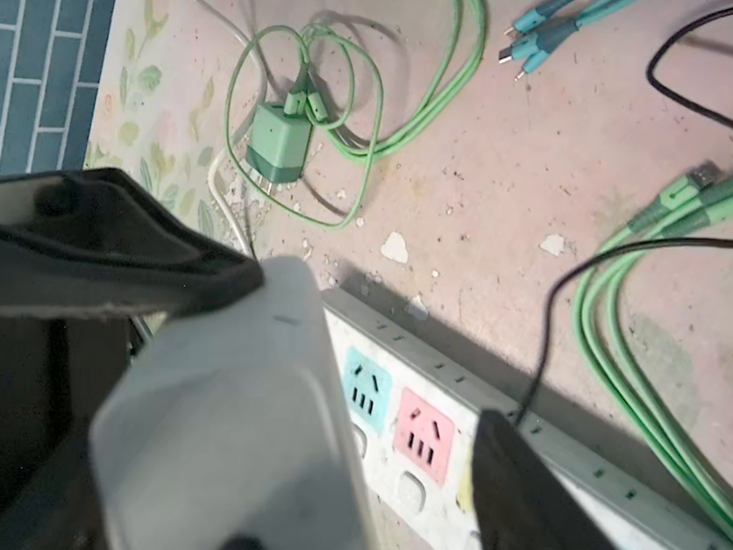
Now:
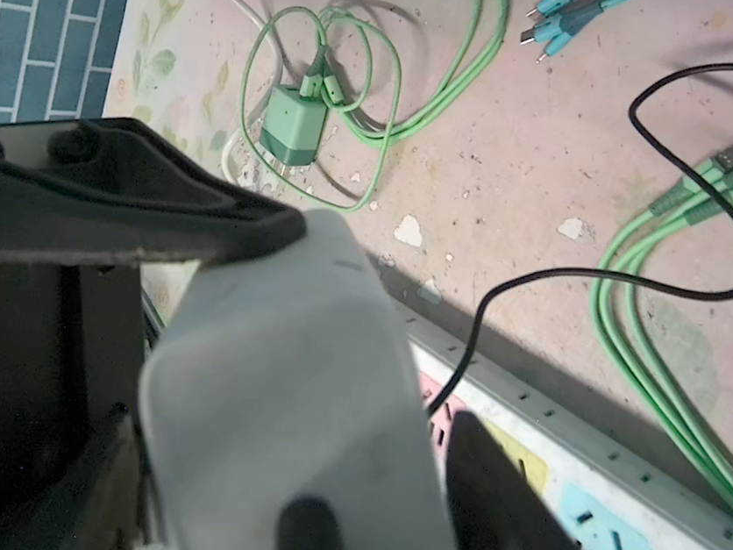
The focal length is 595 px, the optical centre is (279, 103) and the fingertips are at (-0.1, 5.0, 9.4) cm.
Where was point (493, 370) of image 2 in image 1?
[480, 387]
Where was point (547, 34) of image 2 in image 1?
[525, 52]
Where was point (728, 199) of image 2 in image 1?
[703, 216]
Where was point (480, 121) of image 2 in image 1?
[461, 138]
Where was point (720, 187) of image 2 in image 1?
[695, 204]
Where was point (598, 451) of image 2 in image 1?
[584, 468]
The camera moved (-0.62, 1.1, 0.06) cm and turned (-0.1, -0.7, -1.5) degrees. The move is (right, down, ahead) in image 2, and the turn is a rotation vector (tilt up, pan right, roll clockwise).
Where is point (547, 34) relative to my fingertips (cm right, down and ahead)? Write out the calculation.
Match in image 1: (525, 52)
Lens distortion: small
Corrected for the turn = (525, 52) rotated by (0.1, 0.7, 1.5) degrees = (535, 57)
Shift in y = 57 - 34 = 23 px
Pixels from centre = 57 - 103 = -46 px
Depth = (focal length * move down - pixels from centre * move ahead) / shift = (595 * 1.1 - (-46) * 0.06) / 23 = (654.5 - (-2.76)) / 23 = 657.26 / 23 = 28.6 cm
Right of the camera ≈ 12.9 cm
Down from the camera ≈ -3.1 cm
From the fingertips = (right, down, depth) - fingertips = (12.9, -3.1, 28.6) - (-0.1, 5.0, 9.4) = (13.0, -8.1, 19.2) cm
Between the fingers? no
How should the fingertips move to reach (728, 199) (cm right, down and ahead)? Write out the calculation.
Match in image 1: (703, 216)
Lens distortion: small
Corrected for the turn = (703, 216) rotated by (0.1, 0.7, 1.5) degrees = (711, 227)
Shift in y = 227 - 199 = 28 px
Pixels from centre = 227 - 103 = 124 px
Depth = (focal length * move down - pixels from centre * move ahead) / shift = (595 * 1.1 - 124 * 0.06) / 28 = (654.5 - 7.44) / 28 = 647.06 / 28 = 23.1 cm
Right of the camera ≈ 17.4 cm
Down from the camera ≈ 3.4 cm
From the fingertips = (right, down, depth) - fingertips = (17.4, 3.4, 23.1) - (-0.1, 5.0, 9.4) = (17.5, -1.6, 13.7) cm
Between the fingers? no
